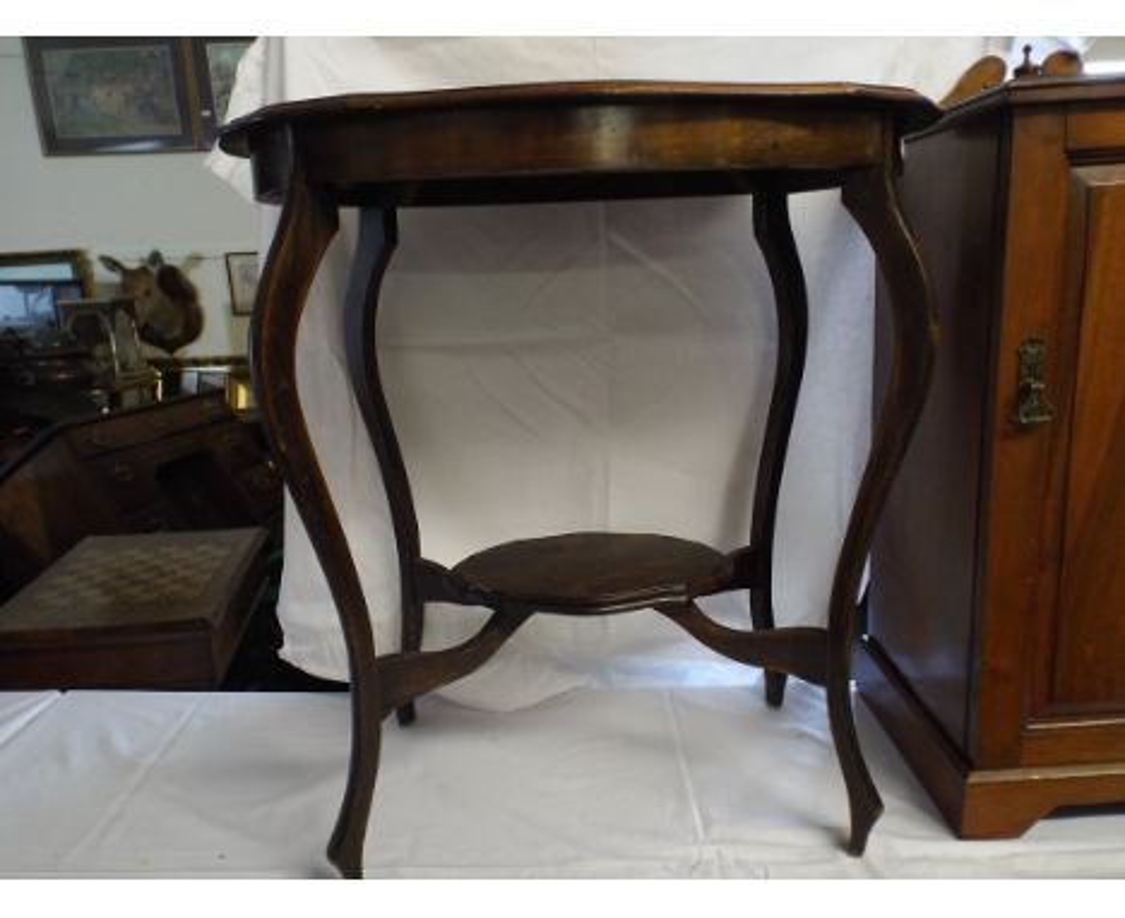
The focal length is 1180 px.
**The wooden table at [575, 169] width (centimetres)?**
61.3

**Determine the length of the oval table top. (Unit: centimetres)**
61.5

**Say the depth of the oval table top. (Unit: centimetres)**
100.5

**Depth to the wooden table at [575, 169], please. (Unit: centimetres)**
101.0

